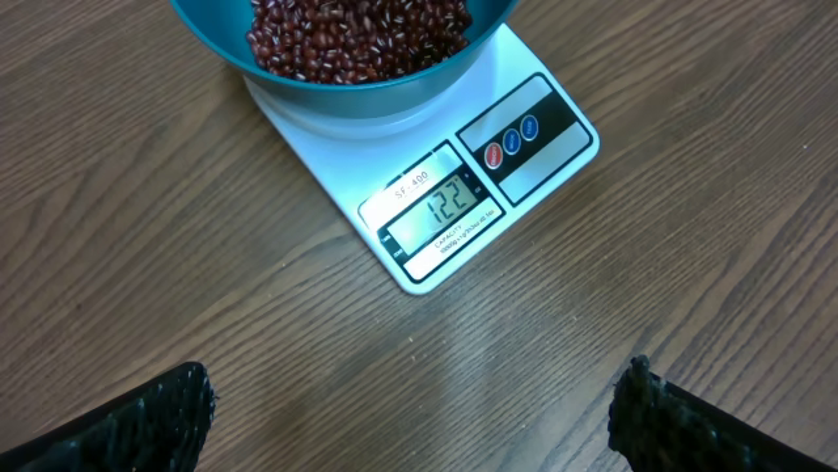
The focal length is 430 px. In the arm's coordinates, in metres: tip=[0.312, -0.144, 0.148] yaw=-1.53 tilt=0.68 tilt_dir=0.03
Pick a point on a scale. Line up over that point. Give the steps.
Scale: at (343, 148)
Spot straight below the gripper: (415, 353)
Offset right in the picture: about -0.043 m
Offset up in the picture: about 0.115 m
Picture right, in the arm's axes = (cos(yaw), sin(yaw)) = (cos(-1.53), sin(-1.53)) = (0.041, -0.999)
Picture up, in the arm's axes = (-sin(yaw), cos(yaw)) = (0.999, 0.041)
Move = offset right * picture right + offset up * picture up = -0.043 * (0.041, -0.999) + 0.115 * (0.999, 0.041) = (0.113, 0.048) m
Target = tip + move = (0.312, -0.144) + (0.113, 0.048) = (0.425, -0.096) m
Distance to move = sqrt(0.113^2 + 0.048^2) = 0.123 m
Lined up to begin with (within 0.02 m)? 0.123 >= 0.02, so no
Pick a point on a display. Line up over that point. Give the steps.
Display: at (439, 215)
Spot straight below the gripper: (415, 353)
Offset right in the picture: about 0.012 m
Offset up in the picture: about 0.078 m
Picture right, in the arm's axes = (cos(yaw), sin(yaw)) = (cos(-1.53), sin(-1.53)) = (0.041, -0.999)
Picture up, in the arm's axes = (-sin(yaw), cos(yaw)) = (0.999, 0.041)
Move = offset right * picture right + offset up * picture up = 0.012 * (0.041, -0.999) + 0.078 * (0.999, 0.041) = (0.078, -0.009) m
Target = tip + move = (0.312, -0.144) + (0.078, -0.009) = (0.390, -0.153) m
Distance to move = sqrt(0.078^2 + (-0.009)^2) = 0.079 m
Lined up to begin with (within 0.02 m)? 0.079 >= 0.02, so no
